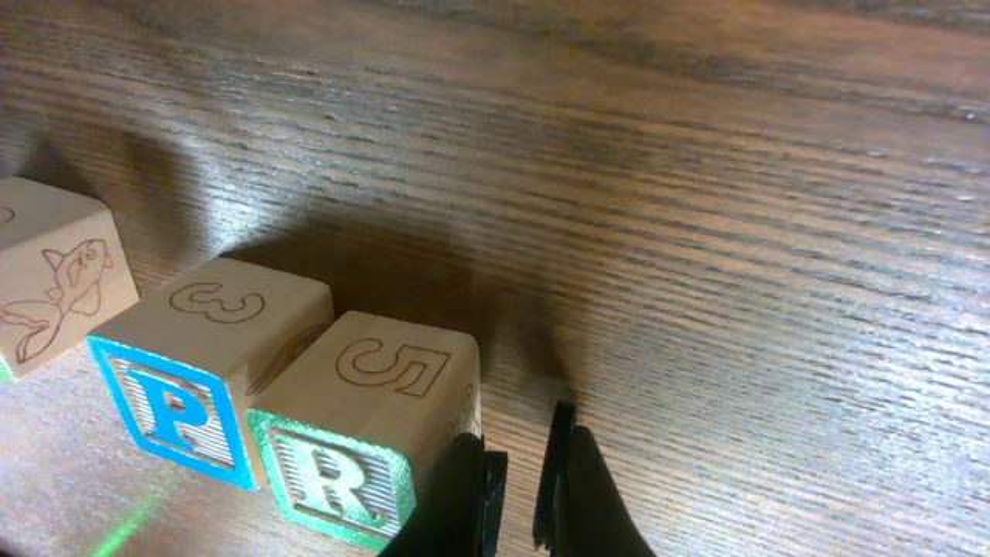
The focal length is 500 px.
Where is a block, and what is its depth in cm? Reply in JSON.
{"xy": [194, 350], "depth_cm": 8.5}
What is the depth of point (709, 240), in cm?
7.5
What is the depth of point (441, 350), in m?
0.09
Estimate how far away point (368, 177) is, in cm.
8.9
